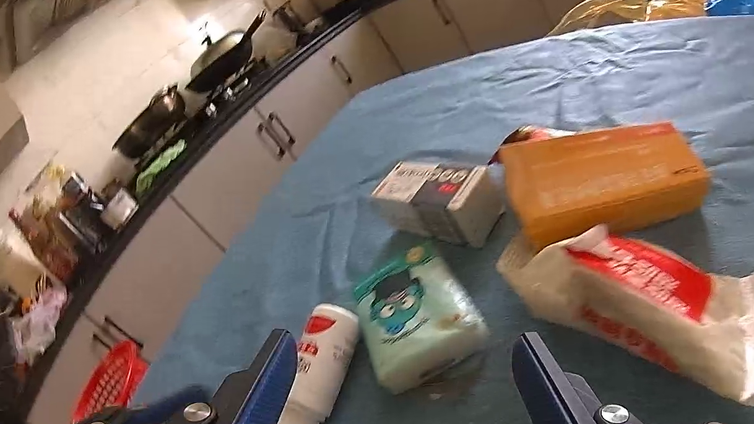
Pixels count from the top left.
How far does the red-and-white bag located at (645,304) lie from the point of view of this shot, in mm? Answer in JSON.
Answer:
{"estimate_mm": 108}
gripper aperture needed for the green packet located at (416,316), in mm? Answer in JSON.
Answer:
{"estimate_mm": 57}
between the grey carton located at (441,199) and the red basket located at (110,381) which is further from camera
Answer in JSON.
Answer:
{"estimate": "red basket"}
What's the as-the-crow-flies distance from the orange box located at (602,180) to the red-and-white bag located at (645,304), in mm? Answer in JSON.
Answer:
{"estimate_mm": 71}
